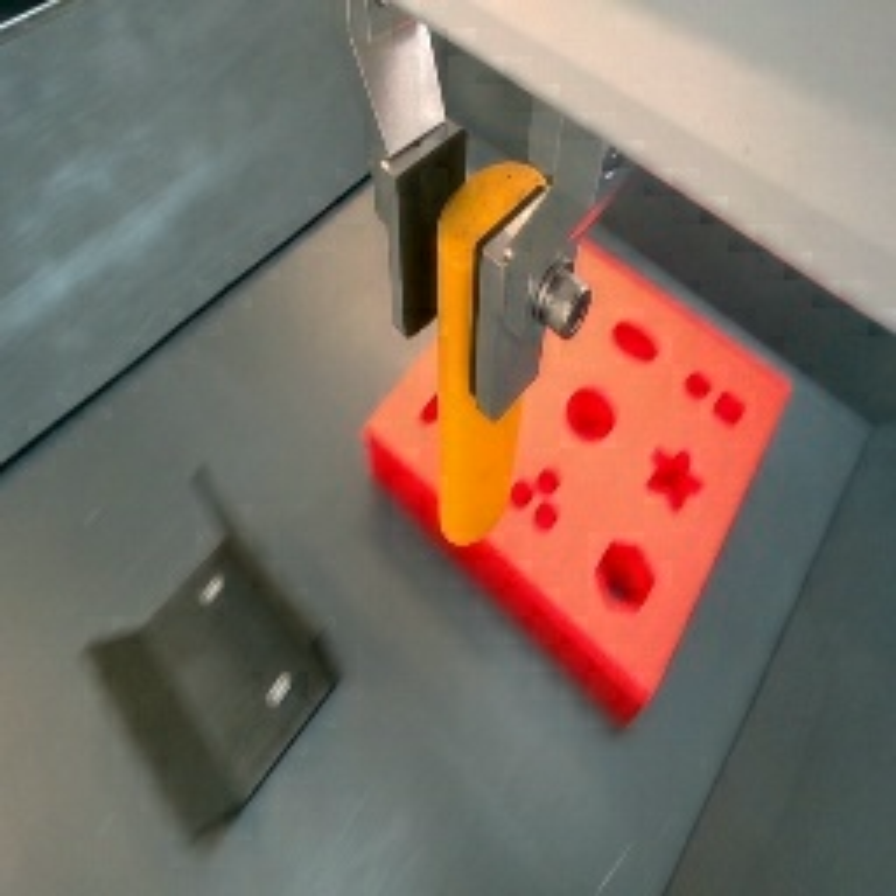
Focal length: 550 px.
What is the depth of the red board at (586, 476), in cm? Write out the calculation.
Physical size: about 24.3 cm
Edges: (481, 582), (726, 337)
Apparent size = sqrt((726 - 481)^2 + (582 - 337)^2) = 346 px
Depth = focal length * physical size / apparent size = 550 * 24.3 / 346 = 38.6 cm
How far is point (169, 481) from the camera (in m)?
0.430
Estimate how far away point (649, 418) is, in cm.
39.6
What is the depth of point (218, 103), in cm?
50.7
